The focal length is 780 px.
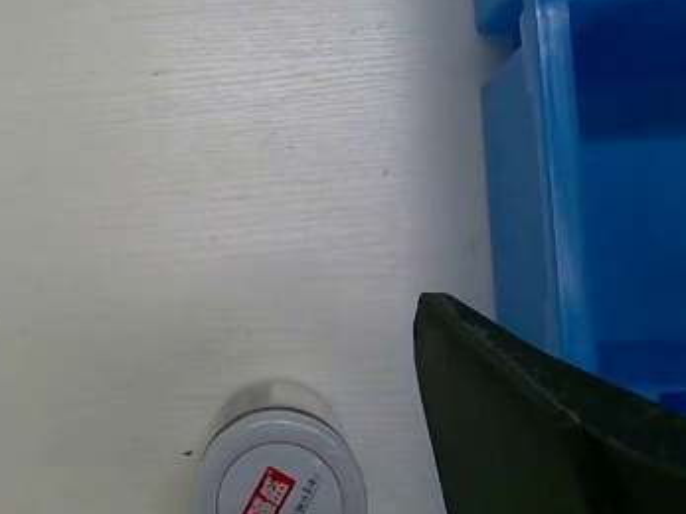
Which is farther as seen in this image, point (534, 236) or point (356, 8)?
point (356, 8)

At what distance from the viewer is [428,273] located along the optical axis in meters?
0.375

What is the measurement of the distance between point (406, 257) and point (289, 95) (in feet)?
0.311

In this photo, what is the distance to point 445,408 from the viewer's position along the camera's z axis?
0.438ft

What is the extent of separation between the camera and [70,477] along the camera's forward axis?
0.355 meters

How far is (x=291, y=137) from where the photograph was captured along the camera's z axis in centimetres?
37.0

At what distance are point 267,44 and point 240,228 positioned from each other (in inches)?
3.53

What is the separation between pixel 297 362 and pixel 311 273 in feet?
0.138

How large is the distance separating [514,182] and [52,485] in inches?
9.77

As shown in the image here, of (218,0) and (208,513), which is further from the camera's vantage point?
(218,0)

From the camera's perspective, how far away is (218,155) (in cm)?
36.6

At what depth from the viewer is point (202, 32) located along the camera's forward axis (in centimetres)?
36.6

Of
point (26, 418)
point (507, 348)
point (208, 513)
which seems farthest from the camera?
point (26, 418)

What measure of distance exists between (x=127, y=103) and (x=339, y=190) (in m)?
0.110

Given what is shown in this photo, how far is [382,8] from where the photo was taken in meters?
0.376

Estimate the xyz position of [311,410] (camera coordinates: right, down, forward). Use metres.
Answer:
(-0.014, 0.064, 0.333)

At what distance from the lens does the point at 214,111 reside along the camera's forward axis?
0.366 meters

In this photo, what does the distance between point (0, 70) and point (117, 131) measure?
6.6 cm

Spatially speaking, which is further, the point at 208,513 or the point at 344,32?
the point at 344,32

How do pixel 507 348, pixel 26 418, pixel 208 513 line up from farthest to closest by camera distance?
pixel 26 418 → pixel 208 513 → pixel 507 348

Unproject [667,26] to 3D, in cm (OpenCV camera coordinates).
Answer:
(12.2, -8.8, 31.1)

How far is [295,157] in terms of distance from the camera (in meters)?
0.370

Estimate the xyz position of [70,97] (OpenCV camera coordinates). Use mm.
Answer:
(-132, -77, 359)
